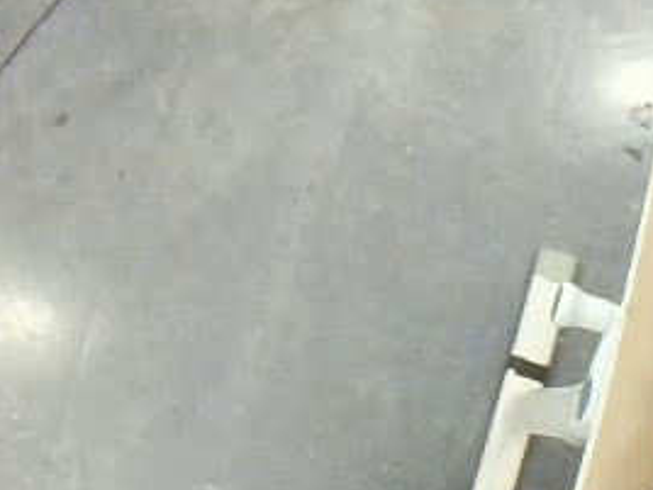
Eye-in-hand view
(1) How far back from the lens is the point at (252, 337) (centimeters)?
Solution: about 136.2 cm
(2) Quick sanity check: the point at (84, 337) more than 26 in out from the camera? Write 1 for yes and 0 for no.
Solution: 1
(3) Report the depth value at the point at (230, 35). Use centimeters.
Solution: about 144.9 cm
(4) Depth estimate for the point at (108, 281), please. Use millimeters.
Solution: about 1391 mm
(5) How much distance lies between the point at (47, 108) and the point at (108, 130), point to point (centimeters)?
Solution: about 12.3 cm
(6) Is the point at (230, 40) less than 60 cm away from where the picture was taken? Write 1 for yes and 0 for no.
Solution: 0
